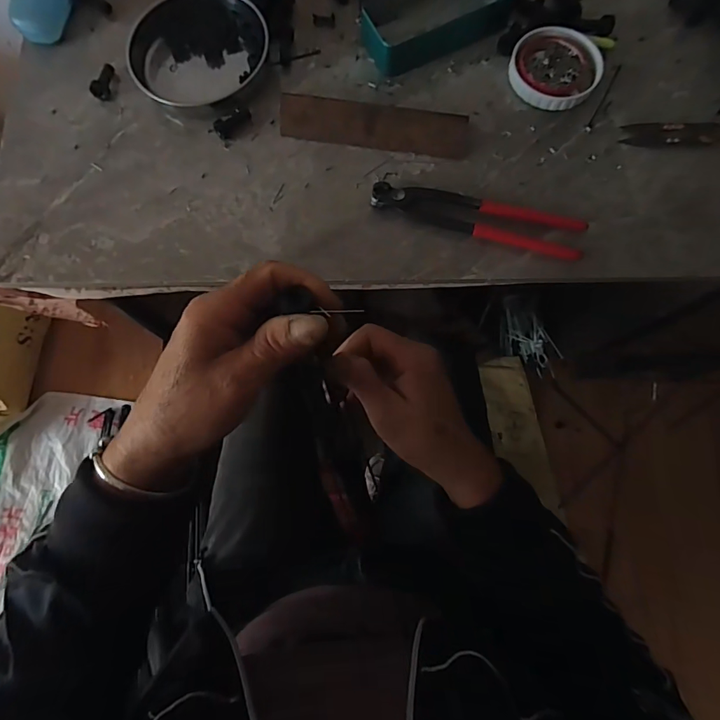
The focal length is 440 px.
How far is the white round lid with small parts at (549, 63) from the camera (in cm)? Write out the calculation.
Edge pixels: (508, 68), (604, 68)
Real size ≈ 9.7 cm
Size in the image = 604 − 508 = 96 px
Distance = focal length × real size / size in the image = 440 × 9.7 / 96 = 44.5 cm
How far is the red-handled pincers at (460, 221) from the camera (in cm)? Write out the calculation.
Edge pixels: (370, 203), (578, 250)
Real size ≈ 19.8 cm
Size in the image = √((578 − 370)² + (250 − 203)²) = 213 px
Distance = focal length × real size / size in the image = 440 × 19.8 / 213 = 40.9 cm
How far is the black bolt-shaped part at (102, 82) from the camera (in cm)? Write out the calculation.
Edge pixels: (107, 63), (102, 101)
Real size ≈ 3.9 cm
Size in the image = √((107 − 102)² + (101 − 63)²) = 38 px
Distance = focal length × real size / size in the image = 440 × 3.9 / 38 = 45.2 cm
